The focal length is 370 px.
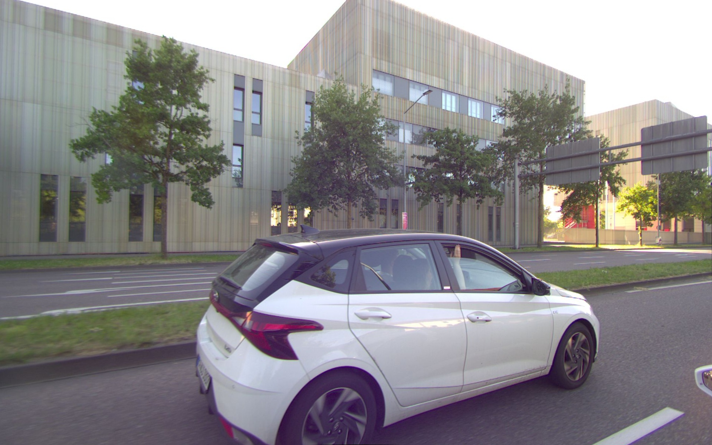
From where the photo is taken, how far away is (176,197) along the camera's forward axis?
24.1 m

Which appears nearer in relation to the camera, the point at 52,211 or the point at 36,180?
the point at 36,180

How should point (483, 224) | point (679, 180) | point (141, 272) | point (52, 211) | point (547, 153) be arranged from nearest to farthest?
point (141, 272) < point (52, 211) < point (547, 153) < point (483, 224) < point (679, 180)

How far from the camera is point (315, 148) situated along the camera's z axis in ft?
65.4

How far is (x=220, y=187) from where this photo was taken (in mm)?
25505

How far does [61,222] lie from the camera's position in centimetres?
2104

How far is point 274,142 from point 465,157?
45.9 ft

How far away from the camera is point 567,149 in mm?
27986

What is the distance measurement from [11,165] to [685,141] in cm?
3877

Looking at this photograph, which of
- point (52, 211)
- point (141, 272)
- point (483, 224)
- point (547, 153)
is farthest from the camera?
point (483, 224)

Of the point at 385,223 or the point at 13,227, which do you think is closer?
the point at 13,227

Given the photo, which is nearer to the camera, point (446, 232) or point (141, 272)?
point (141, 272)

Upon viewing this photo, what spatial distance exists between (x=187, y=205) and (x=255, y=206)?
179 inches

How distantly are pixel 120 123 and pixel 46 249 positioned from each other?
10.3 meters

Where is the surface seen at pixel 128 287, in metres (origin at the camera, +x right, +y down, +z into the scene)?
(-5.36, 1.47, 8.64)

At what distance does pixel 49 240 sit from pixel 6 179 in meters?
3.67

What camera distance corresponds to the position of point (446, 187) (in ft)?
90.1

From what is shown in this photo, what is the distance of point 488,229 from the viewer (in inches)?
1574

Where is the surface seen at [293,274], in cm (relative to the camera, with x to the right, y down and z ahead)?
(-58, 46, 335)

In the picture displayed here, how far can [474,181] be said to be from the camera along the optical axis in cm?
2942

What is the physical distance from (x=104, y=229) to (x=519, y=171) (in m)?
34.3

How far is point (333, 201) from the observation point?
25.4 metres

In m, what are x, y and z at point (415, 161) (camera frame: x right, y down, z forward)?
(5.64, -5.59, 34.60)
